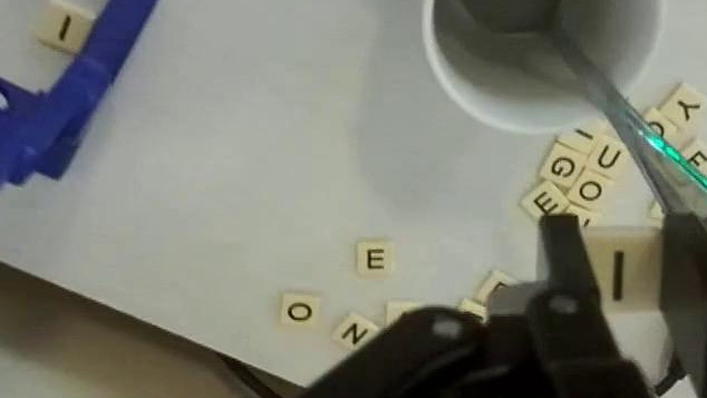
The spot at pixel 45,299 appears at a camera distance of 43.4 centimeters.
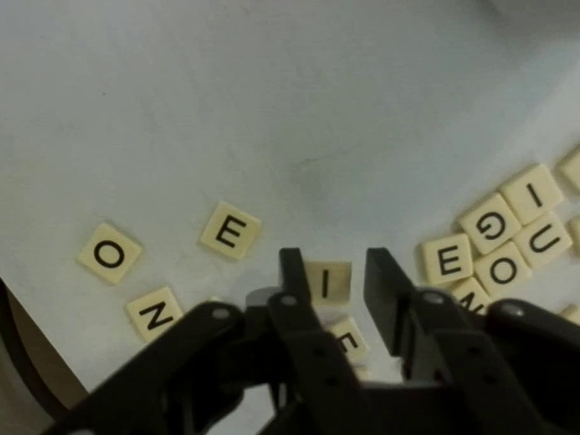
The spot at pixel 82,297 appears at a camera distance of 18.3 centimeters.
